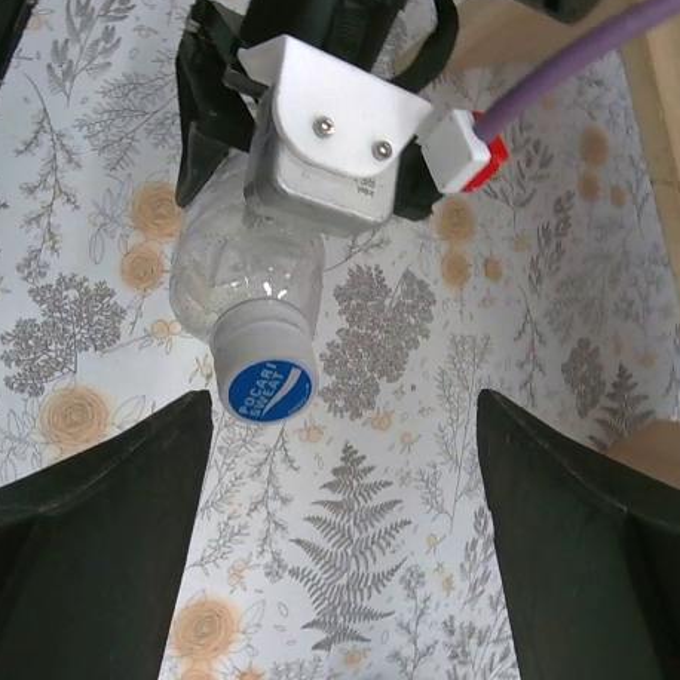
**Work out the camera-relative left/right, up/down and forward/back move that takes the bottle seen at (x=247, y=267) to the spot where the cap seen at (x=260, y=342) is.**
right 7 mm, down 23 mm, back 20 mm

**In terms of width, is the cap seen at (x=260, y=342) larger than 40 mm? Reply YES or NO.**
NO

